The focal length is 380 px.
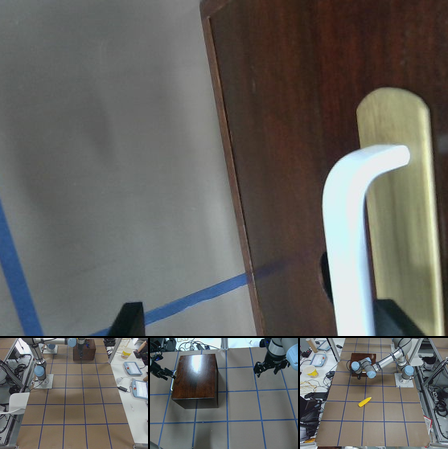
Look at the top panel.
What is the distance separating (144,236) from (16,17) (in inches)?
6.32

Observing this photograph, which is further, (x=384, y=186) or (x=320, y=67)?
(x=320, y=67)

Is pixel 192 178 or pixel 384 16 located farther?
pixel 192 178

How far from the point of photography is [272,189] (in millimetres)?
239

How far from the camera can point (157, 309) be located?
284mm

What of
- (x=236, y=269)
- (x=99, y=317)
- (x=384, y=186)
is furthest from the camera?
(x=236, y=269)

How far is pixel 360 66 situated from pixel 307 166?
6.2cm

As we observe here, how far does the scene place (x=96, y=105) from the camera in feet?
0.815

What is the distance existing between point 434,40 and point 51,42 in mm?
210

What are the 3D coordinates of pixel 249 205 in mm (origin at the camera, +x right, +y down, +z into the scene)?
(18, 27, 272)

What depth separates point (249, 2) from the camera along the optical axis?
0.708 feet

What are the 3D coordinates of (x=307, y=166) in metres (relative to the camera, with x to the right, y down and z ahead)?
(0.045, -0.001, 0.201)

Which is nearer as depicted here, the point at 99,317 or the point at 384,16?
the point at 384,16

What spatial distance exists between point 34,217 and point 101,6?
141 millimetres

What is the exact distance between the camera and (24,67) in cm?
22.8

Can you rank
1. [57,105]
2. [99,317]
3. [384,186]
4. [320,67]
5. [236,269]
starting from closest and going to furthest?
[384,186] → [320,67] → [57,105] → [99,317] → [236,269]

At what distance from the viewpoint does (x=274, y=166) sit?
230 mm

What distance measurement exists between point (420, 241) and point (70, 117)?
0.686ft

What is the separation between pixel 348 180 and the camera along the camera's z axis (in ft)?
0.443

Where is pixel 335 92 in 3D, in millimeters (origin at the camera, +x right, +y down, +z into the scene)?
(51, -34, 172)

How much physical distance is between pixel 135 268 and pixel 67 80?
0.137 m

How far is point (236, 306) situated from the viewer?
12.34 inches

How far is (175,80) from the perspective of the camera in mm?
268
